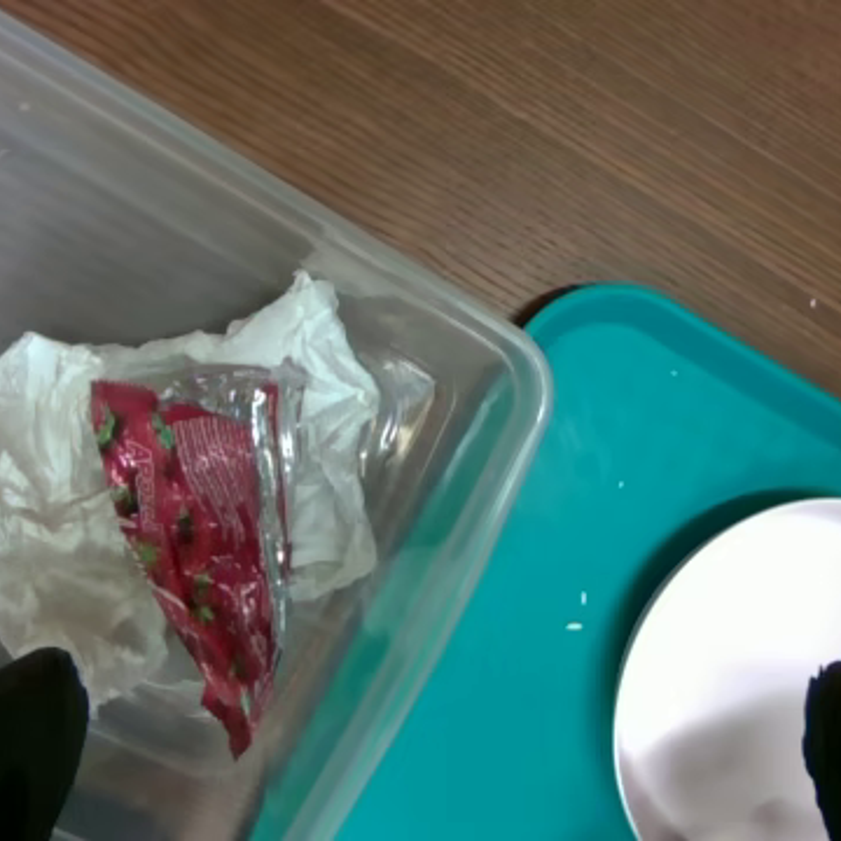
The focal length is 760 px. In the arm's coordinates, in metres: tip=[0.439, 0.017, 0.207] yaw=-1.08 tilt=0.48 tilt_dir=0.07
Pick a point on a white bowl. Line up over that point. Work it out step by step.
White bowl: pixel (828, 582)
Where the gripper would land: (343, 506)
Error right in the picture ≈ 0.218 m
Error up in the picture ≈ -0.043 m
Picture right, in the arm's axes = (cos(yaw), sin(yaw)) = (cos(-1.08), sin(-1.08)) = (0.471, -0.882)
Picture up, in the arm's axes = (-sin(yaw), cos(yaw)) = (0.882, 0.471)
Move = error right × picture right + error up × picture up = 0.218 × (0.471, -0.882) + (-0.043) × (0.882, 0.471) = (0.065, -0.213) m
Goal = tip + move = (0.439, 0.017) + (0.065, -0.213) = (0.504, -0.196) m
Length of the move = √(0.065² + (-0.213)²) = 0.223 m
Lined up to begin with (within 0.02 m)? 0.223 ≥ 0.02, so no
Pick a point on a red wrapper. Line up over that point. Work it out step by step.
Red wrapper: pixel (195, 440)
Where the gripper would land: (343, 506)
Error right in the picture ≈ -0.047 m
Error up in the picture ≈ 0.024 m
Picture right, in the arm's axes = (cos(yaw), sin(yaw)) = (cos(-1.08), sin(-1.08)) = (0.471, -0.882)
Picture up, in the arm's axes = (-sin(yaw), cos(yaw)) = (0.882, 0.471)
Move = error right × picture right + error up × picture up = -0.047 × (0.471, -0.882) + 0.024 × (0.882, 0.471) = (-0.001, 0.053) m
Goal = tip + move = (0.439, 0.017) + (-0.001, 0.053) = (0.438, 0.070) m
Length of the move = √((-0.001)² + 0.053²) = 0.053 m
Lined up to begin with (within 0.02 m)? 0.053 ≥ 0.02, so no
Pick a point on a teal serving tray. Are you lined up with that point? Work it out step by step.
Teal serving tray: pixel (692, 435)
Where the gripper would land: (343, 506)
Error right in the picture ≈ 0.153 m
Error up in the picture ≈ 0.024 m
Picture right, in the arm's axes = (cos(yaw), sin(yaw)) = (cos(-1.08), sin(-1.08)) = (0.471, -0.882)
Picture up, in the arm's axes = (-sin(yaw), cos(yaw)) = (0.882, 0.471)
Move = error right × picture right + error up × picture up = 0.153 × (0.471, -0.882) + 0.024 × (0.882, 0.471) = (0.093, -0.124) m
Goal = tip + move = (0.439, 0.017) + (0.093, -0.124) = (0.532, -0.107) m
Length of the move = √(0.093² + (-0.124)²) = 0.155 m
Lined up (within 0.02 m)? 0.155 ≥ 0.02, so no
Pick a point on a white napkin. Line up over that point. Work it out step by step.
White napkin: pixel (29, 526)
Where the gripper would land: (343, 506)
Error right in the picture ≈ -0.101 m
Error up in the picture ≈ -0.005 m
Picture right, in the arm's axes = (cos(yaw), sin(yaw)) = (cos(-1.08), sin(-1.08)) = (0.471, -0.882)
Picture up, in the arm's axes = (-sin(yaw), cos(yaw)) = (0.882, 0.471)
Move = error right × picture right + error up × picture up = -0.101 × (0.471, -0.882) + (-0.005) × (0.882, 0.471) = (-0.052, 0.087) m
Goal = tip + move = (0.439, 0.017) + (-0.052, 0.087) = (0.387, 0.104) m
Length of the move = √((-0.052)² + 0.087²) = 0.101 m
Lined up to begin with (within 0.02 m)? 0.101 ≥ 0.02, so no
